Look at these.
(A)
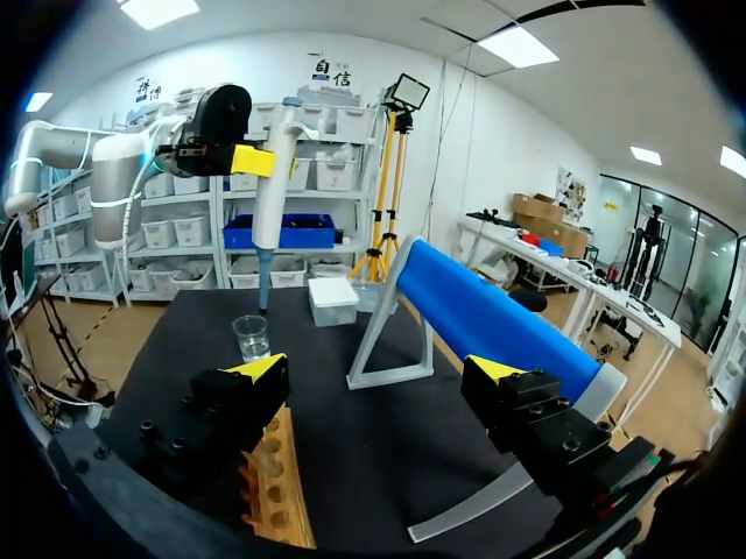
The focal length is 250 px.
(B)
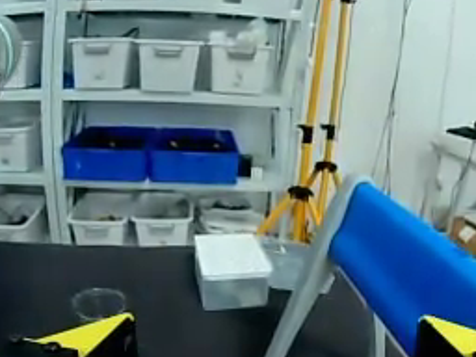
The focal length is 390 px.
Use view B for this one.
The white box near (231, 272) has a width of 11 centimetres.
